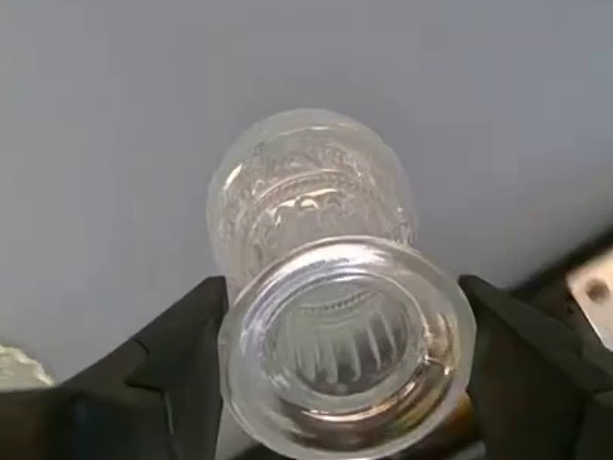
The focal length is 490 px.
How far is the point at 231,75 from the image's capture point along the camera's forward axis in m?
0.217

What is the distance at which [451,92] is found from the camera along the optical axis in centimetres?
21.8

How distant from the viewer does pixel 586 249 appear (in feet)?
0.777

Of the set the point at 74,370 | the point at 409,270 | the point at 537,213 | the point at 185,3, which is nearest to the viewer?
the point at 409,270

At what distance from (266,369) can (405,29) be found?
0.557 ft

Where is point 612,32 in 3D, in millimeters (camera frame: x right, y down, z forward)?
(132, -85, 209)

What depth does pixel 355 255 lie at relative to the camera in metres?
0.092

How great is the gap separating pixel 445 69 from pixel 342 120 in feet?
0.166

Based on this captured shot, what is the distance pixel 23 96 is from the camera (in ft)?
0.728

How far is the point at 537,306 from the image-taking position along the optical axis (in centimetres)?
22.7

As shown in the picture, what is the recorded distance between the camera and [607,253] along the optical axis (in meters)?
0.224

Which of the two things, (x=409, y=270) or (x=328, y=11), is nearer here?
(x=409, y=270)

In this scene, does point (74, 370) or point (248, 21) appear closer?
point (248, 21)

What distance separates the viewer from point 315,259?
0.091m

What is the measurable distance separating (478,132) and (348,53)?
0.070 meters

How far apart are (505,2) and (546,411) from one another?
0.188 metres

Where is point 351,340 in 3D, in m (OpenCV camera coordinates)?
(0.009, 0.023, 0.101)

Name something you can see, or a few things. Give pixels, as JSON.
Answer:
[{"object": "clear ribbed glass vase", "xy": [309, 212]}]
